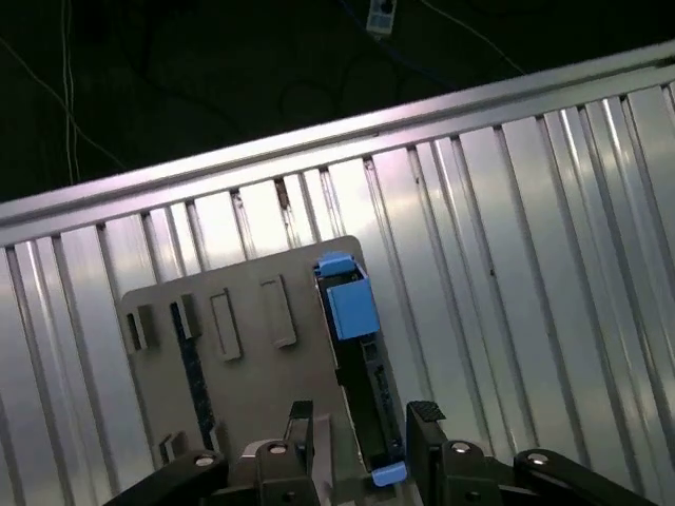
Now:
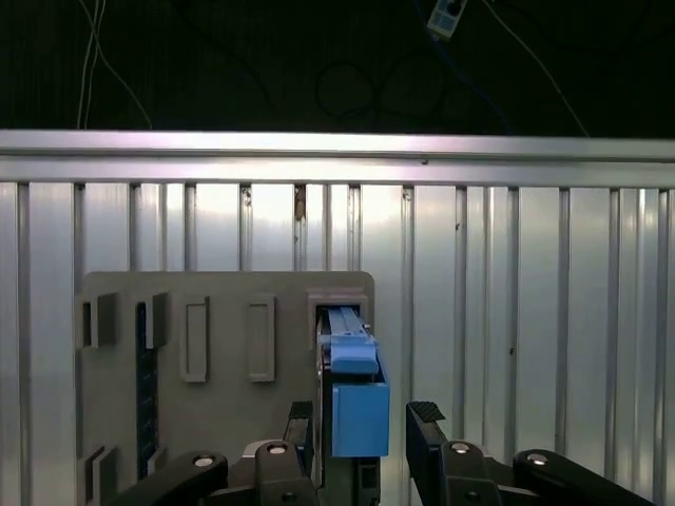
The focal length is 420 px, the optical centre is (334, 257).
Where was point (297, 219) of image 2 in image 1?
[284, 208]
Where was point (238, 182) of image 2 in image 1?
[228, 190]
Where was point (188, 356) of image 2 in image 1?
[221, 340]
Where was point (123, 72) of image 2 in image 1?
[103, 142]
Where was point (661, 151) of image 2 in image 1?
[568, 75]
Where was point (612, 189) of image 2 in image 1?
[537, 116]
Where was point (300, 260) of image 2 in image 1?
[294, 240]
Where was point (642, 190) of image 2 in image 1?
[563, 111]
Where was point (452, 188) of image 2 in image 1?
[404, 149]
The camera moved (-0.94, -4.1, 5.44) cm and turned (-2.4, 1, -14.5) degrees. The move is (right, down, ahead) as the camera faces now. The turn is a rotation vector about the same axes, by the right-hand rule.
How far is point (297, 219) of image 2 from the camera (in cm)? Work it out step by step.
Match in image 1: (284, 208)
Lens distortion: small
Without the rotation = (284, 208) rotated by (2.4, -1, 14.5) degrees = (293, 178)
Disparity in y = 178 − 219 = -41 px
Pixels from centre = 178 − 257 = -79 px
Depth = (focal length × move down − pixels from centre × move ahead) / disparity = (420 × (-4.1) − (-79) × 5.44) / (-41) = (-1722 − (-429.76)) / (-41) = -1292.24 / (-41) = 31.5 cm
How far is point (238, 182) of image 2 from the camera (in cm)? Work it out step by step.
Match in image 1: (228, 190)
Lens distortion: small
Without the rotation = (228, 190) rotated by (2.4, -1, 14.5) degrees = (242, 146)
Disparity in y = 146 − 182 = -36 px
Pixels from centre = 146 − 257 = -111 px
Depth = (focal length × move down − pixels from centre × move ahead) / disparity = (420 × (-4.1) − (-111) × 5.44) / (-36) = (-1722 − (-603.84)) / (-36) = -1118.16 / (-36) = 31.1 cm
